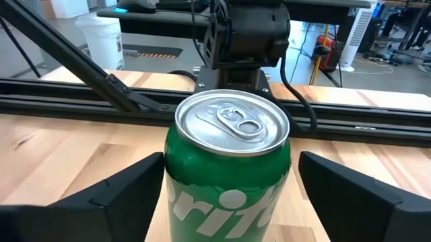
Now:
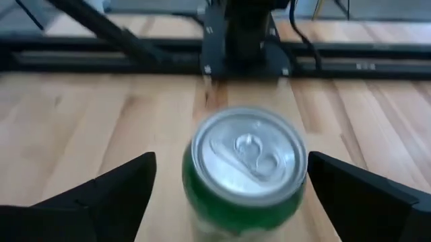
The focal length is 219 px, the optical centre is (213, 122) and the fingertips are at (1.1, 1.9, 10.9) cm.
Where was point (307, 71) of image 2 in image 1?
[302, 127]
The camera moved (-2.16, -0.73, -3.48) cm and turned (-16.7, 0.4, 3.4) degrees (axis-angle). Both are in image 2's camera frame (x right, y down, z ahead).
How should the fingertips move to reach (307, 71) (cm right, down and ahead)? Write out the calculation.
Match in image 1: (302, 127)
Lens distortion: small, but there's too little parallax to triangulate reliably
Depth ~ 32.2 cm
Right of the camera = (x - centre x) * depth / focal length = (307 - 213) * 32.2 / 219 = 13.8 cm
Down from the camera = (y - centre y) * depth / focal length = (71 - 122) * 32.2 / 219 = -7.5 cm
From the fingertips = (right, down, depth) - fingertips = (13.8, -7.5, 32.2) - (1.1, 1.9, 10.9) = (12.7, -9.4, 21.3) cm
Would the fingertips close on that exact spot? no
